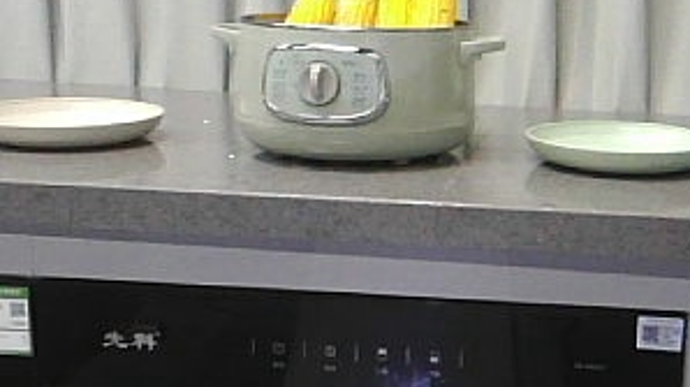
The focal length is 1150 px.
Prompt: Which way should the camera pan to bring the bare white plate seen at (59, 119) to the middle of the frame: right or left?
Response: Left

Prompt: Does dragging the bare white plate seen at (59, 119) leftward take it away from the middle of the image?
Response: Yes

